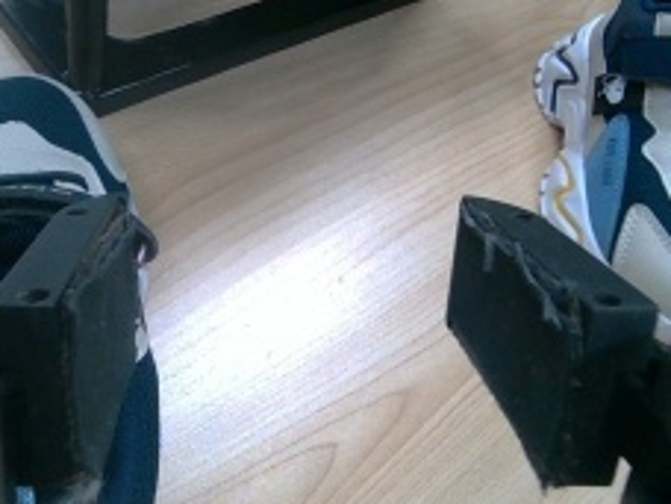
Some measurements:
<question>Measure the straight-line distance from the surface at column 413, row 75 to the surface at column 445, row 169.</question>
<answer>Approximately 71 millimeters</answer>
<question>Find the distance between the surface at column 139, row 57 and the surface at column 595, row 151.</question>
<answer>Approximately 225 millimeters</answer>
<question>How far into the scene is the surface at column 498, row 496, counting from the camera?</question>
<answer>Approximately 248 millimeters</answer>
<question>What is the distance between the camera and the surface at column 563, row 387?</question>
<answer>Approximately 81 millimeters</answer>
